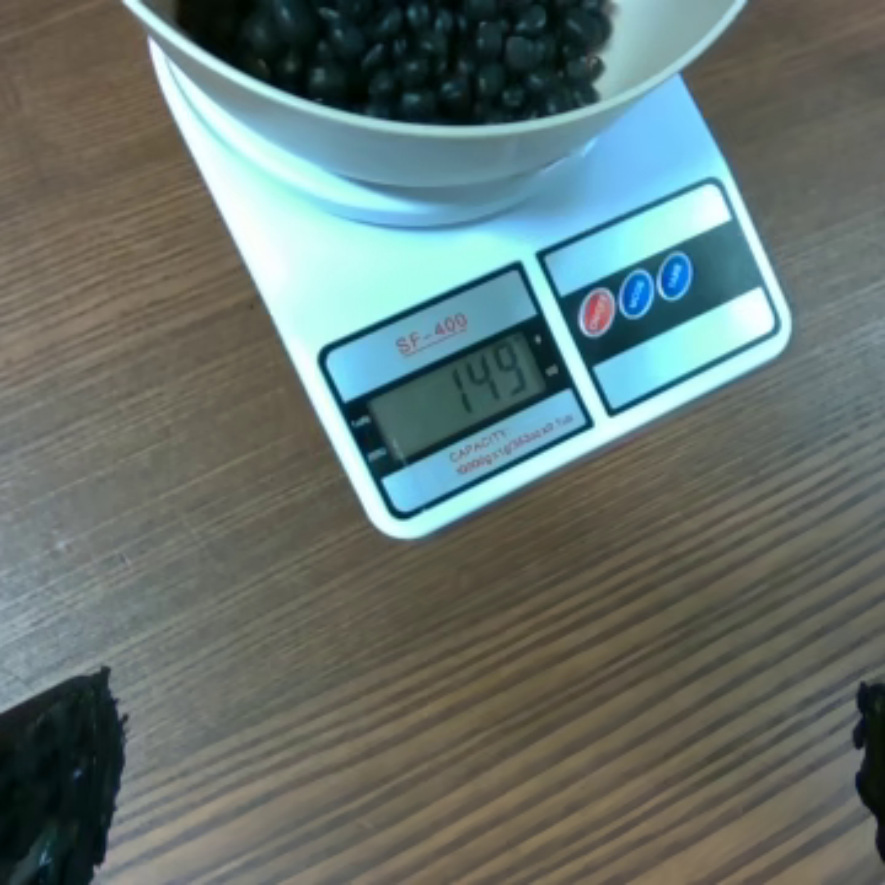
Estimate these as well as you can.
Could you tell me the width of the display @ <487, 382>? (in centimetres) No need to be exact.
2 cm
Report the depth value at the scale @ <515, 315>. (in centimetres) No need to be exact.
24 cm
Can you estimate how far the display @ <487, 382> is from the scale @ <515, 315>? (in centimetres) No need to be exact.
2 cm
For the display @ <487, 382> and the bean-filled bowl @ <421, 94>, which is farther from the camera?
the display
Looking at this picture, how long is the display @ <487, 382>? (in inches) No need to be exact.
2 in
